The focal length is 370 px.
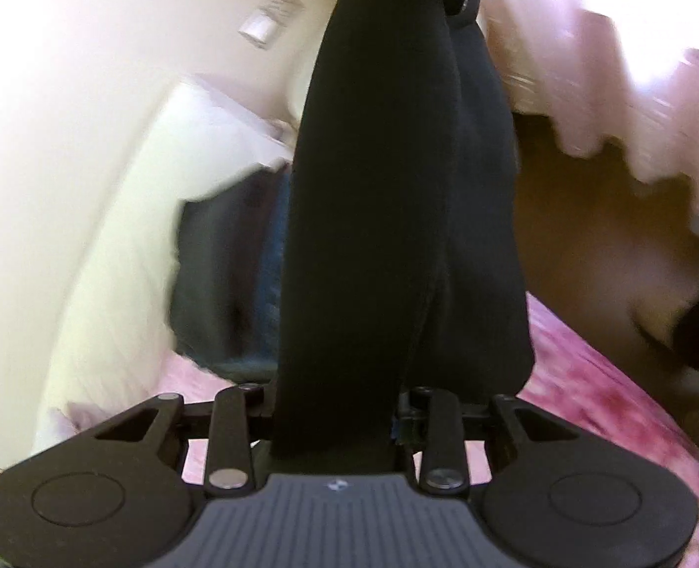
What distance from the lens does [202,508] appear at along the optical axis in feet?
0.163

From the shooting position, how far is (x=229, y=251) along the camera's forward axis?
0.499 m

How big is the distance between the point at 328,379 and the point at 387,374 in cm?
1.7

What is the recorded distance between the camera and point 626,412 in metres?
0.304

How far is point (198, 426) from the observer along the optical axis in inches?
3.55

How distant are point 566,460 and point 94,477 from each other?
0.300 ft

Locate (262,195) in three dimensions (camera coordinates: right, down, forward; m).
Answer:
(-0.134, -0.137, 0.553)

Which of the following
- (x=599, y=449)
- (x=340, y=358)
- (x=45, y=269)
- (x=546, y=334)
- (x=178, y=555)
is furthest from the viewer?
(x=45, y=269)

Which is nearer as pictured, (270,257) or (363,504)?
(363,504)

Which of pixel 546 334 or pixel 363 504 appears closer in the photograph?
pixel 363 504

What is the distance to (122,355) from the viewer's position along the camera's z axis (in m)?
0.688

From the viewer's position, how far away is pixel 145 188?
0.630 metres

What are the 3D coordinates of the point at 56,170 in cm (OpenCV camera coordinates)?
(-63.8, -25.5, 59.3)

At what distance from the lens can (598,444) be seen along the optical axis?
0.199 ft

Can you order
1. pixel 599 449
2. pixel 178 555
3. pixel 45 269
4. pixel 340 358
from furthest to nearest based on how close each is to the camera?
pixel 45 269 > pixel 340 358 > pixel 599 449 > pixel 178 555

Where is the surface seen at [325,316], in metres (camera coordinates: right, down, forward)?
(-0.006, 0.009, 0.097)

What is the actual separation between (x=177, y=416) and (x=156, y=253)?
687mm

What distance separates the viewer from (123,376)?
69.4 cm

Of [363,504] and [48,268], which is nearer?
[363,504]

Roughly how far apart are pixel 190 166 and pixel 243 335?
385mm

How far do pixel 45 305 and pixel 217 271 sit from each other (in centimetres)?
58.7

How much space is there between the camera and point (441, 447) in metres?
0.072

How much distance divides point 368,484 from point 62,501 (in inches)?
2.27
